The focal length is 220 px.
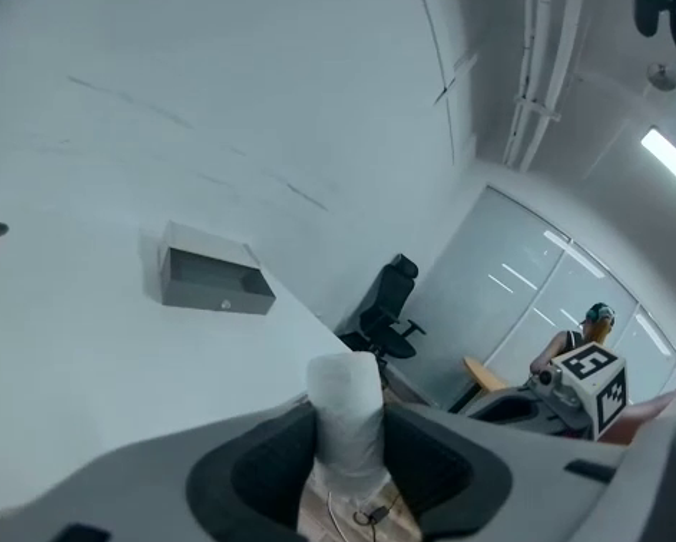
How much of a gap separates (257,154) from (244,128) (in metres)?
0.09

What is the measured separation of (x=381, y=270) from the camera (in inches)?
76.48

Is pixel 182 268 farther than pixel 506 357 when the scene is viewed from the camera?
No

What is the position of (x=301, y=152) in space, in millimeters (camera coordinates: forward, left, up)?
(695, 124, 401)

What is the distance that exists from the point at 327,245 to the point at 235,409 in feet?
3.12

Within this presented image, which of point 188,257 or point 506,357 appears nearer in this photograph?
point 188,257

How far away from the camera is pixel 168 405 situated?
6.87 inches

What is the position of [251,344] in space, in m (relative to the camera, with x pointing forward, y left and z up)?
(0.352, 0.154, -0.127)

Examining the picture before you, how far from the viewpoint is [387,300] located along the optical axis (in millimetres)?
2044

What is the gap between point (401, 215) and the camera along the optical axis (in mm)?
1549

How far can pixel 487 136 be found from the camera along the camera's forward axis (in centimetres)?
197.2

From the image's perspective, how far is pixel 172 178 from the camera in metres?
0.45

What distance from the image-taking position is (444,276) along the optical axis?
7.015 feet

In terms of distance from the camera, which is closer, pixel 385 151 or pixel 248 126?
pixel 248 126

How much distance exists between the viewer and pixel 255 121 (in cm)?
52.2

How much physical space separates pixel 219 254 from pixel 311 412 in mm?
465

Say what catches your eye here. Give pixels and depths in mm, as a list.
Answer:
- cylinder (350, 412): 85 mm

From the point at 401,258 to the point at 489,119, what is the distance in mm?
1783
